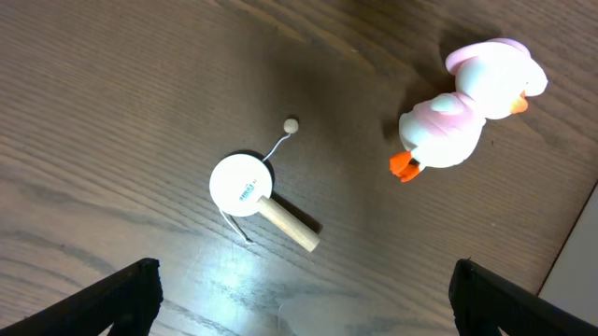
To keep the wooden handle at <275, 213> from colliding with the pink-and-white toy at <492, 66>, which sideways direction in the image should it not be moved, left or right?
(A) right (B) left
(A) right
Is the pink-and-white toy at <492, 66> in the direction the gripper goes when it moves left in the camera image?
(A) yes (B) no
(B) no
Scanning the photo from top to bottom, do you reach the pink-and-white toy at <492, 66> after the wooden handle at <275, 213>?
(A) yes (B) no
(B) no
